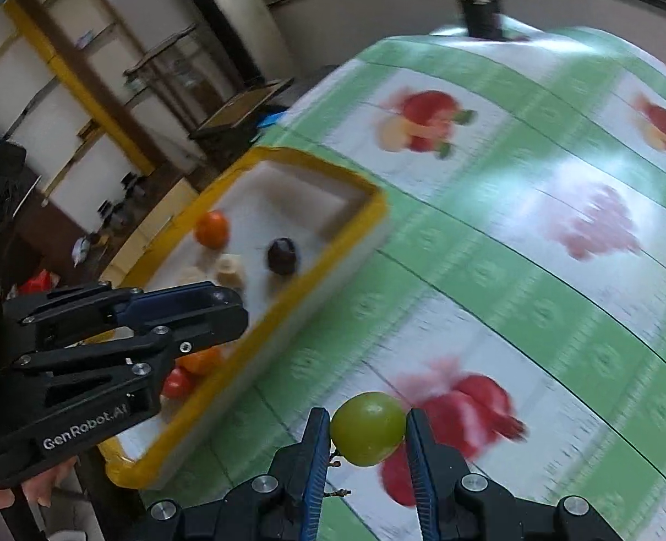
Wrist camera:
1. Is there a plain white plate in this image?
No.
2. Is it more than 100 mm from the camera to pixel <568, 249>?
Yes.
3. Do you see a green grape anywhere?
Yes.
4. Distance, pixel <406, 402> to pixel <623, 444>, in millimetres?
137 mm.
